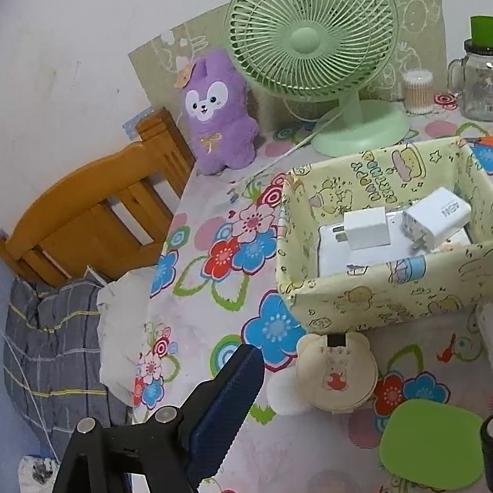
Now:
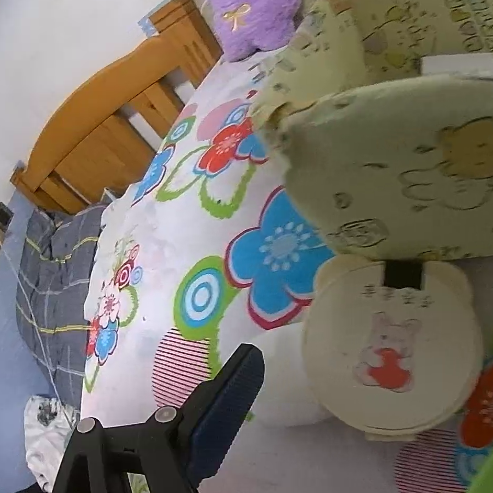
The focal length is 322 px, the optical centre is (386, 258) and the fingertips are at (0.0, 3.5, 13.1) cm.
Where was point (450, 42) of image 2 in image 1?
[361, 197]
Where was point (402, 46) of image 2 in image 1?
[332, 202]
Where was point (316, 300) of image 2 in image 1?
[300, 356]
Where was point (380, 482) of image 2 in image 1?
[341, 438]
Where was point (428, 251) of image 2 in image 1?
[351, 327]
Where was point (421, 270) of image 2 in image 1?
[345, 337]
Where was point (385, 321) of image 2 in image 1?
[331, 361]
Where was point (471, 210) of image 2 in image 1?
[365, 311]
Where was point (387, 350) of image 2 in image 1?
[334, 374]
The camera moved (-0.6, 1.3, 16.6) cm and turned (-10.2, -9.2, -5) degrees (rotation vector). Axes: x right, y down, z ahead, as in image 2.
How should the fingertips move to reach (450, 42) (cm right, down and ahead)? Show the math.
In image 1: (361, 197)
Lens distortion: too large to triangulate
Estimated depth ≈ 17.8 cm
Right of the camera ≈ 4.4 cm
Down from the camera ≈ -14.6 cm
From the fingertips = (right, down, depth) - fingertips = (4.4, -14.6, 17.8) - (0.0, 3.5, 13.1) = (4.4, -18.1, 4.7) cm
Between the fingers? no
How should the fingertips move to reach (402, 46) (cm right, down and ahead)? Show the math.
In image 1: (332, 202)
Lens distortion: too large to triangulate
Estimated depth ≈ 18.4 cm
Right of the camera ≈ 1.1 cm
Down from the camera ≈ -14.4 cm
From the fingertips = (right, down, depth) - fingertips = (1.1, -14.4, 18.4) - (0.0, 3.5, 13.1) = (1.1, -17.9, 5.3) cm
Between the fingers? no
